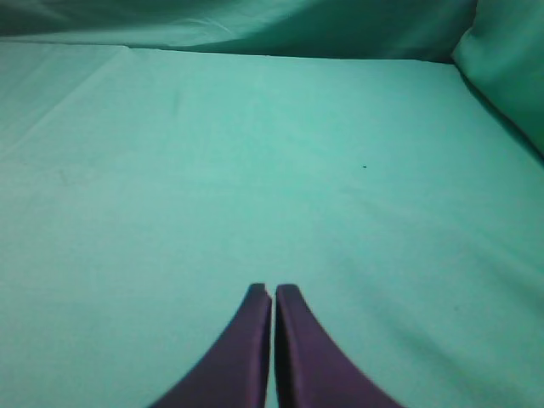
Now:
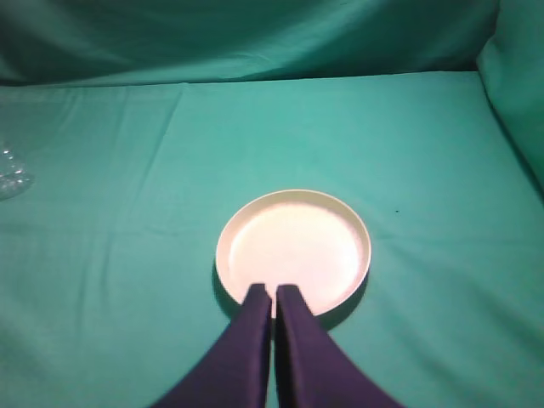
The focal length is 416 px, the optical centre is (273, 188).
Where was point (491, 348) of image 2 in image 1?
[502, 321]
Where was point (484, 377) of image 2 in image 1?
[496, 360]
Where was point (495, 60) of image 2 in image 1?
[475, 45]
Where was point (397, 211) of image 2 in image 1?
[364, 167]
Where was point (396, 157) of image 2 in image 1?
[364, 120]
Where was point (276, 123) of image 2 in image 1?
[225, 84]
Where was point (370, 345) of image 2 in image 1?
[318, 309]
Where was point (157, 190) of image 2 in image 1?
[53, 128]
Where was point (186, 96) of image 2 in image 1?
[123, 56]
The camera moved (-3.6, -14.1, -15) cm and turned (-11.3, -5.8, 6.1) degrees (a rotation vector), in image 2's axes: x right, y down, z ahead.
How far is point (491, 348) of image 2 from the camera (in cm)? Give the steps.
Same point in image 1: (502, 321)
Lens distortion: small
With the camera's turn undone = (502, 321) rotated by (11.3, 5.8, -6.1) degrees = (559, 213)
Shift in y = 213 - 348 = -135 px
Pixels from centre = 213 - 188 = 25 px
Depth = (focal length * move down - pixels from centre * move ahead) / shift = (416 * (-14.1) - 25 * (-15)) / (-135) = (-5865.6 - (-375)) / (-135) = -5490.6 / (-135) = 40.7 cm
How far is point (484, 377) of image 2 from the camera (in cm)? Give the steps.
Same point in image 1: (496, 360)
Lens distortion: small
With the camera's turn undone = (496, 360) rotated by (11.3, 5.8, -6.1) degrees = (552, 251)
Shift in y = 251 - 377 = -126 px
Pixels from centre = 251 - 188 = 63 px
Depth = (focal length * move down - pixels from centre * move ahead) / shift = (416 * (-14.1) - 63 * (-15)) / (-126) = (-5865.6 - (-945)) / (-126) = -4920.6 / (-126) = 39.1 cm
